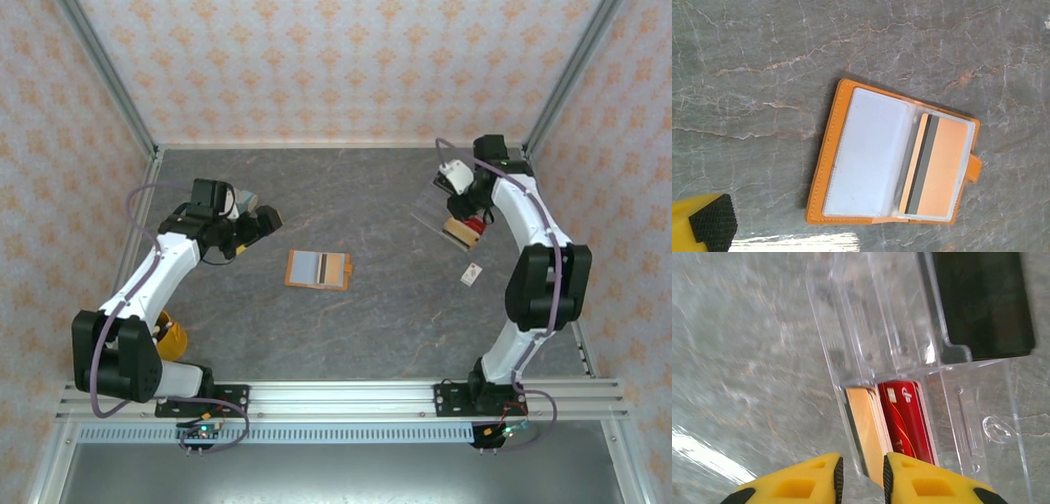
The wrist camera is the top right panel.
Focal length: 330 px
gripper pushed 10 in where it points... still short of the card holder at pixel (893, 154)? no
